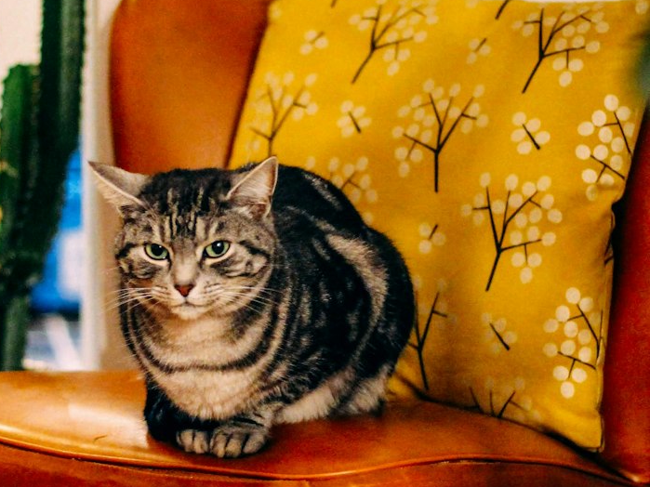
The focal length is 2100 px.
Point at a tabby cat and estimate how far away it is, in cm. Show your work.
Location: (251, 302)
Endpoints: (93, 168), (382, 388)
Span in pixels = √((382 - 93)² + (388 - 168)²) = 363 px
True span ≈ 31.4 cm
Distance = focal length × true span / span in pixels = 2100 × 31.4 / 363 = 181.7 cm
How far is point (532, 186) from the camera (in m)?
1.895
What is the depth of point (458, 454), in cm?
172.7
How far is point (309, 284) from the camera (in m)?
1.846
